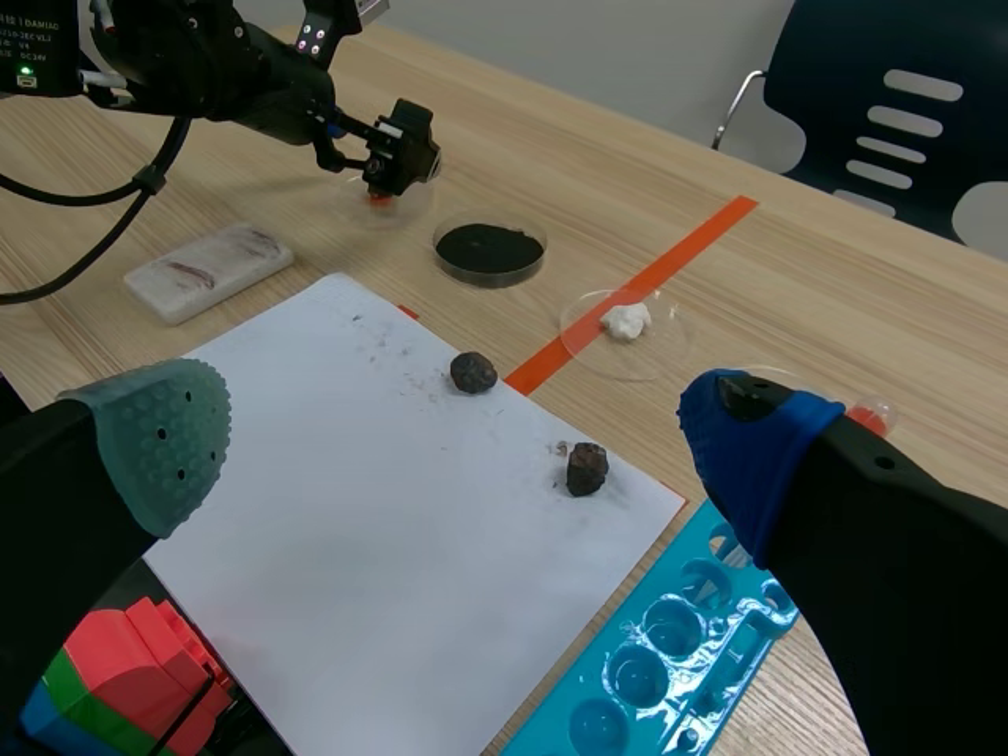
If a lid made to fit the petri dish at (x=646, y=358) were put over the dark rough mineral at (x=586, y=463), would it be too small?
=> no
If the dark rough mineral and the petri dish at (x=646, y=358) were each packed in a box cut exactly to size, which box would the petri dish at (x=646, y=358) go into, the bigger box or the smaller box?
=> the bigger box
